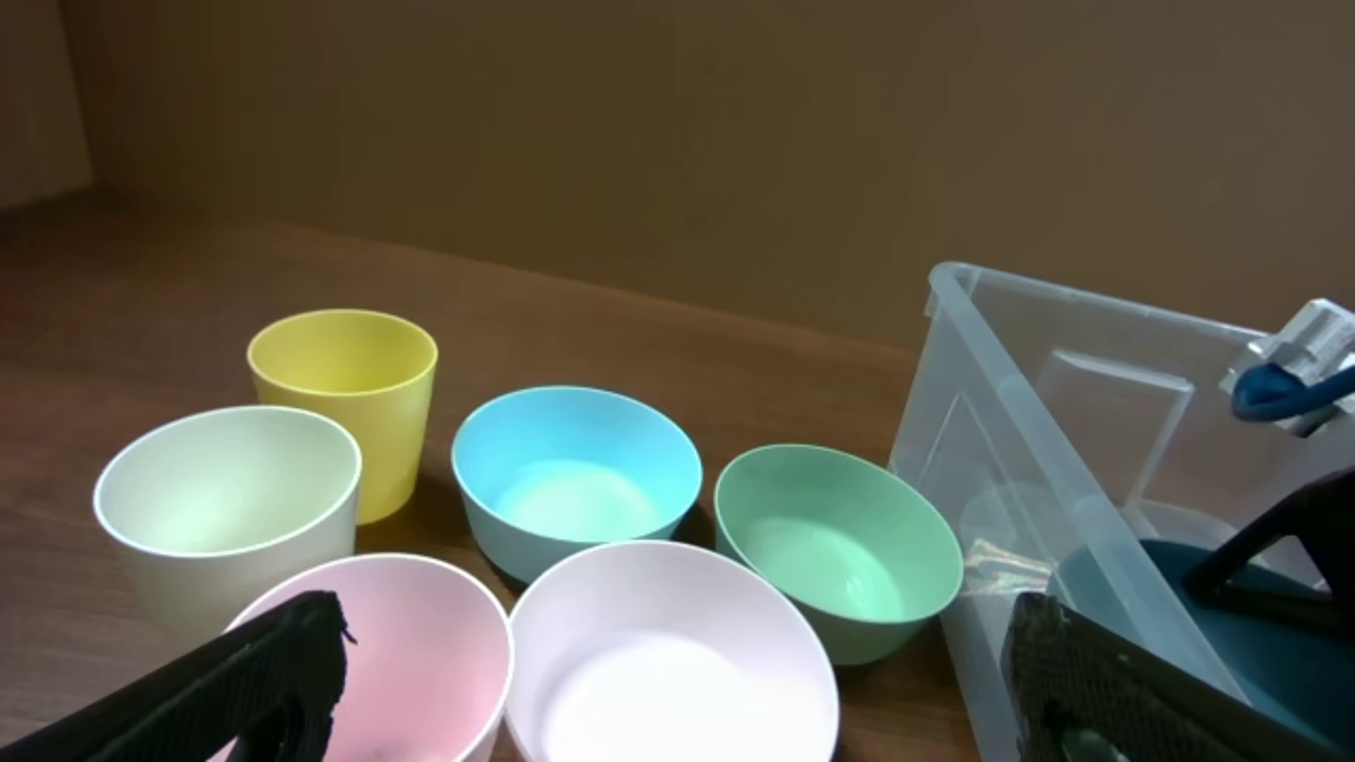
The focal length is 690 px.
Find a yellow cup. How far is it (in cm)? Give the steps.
Position in the image: (341, 360)
Edge pixels: (302, 314), (417, 457)
Size in pixels = √((417 − 302)² + (457 − 314)²) = 184 px
True size ≈ 8.5 cm
Depth = focal length × true size / size in pixels = 690 × 8.5 / 184 = 31.9 cm
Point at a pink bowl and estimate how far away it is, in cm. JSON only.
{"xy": [430, 657], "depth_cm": 21.9}
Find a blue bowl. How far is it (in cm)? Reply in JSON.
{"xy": [576, 464], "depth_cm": 38.8}
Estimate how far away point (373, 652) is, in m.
0.216
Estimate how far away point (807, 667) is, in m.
0.256
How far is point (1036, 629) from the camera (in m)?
0.088
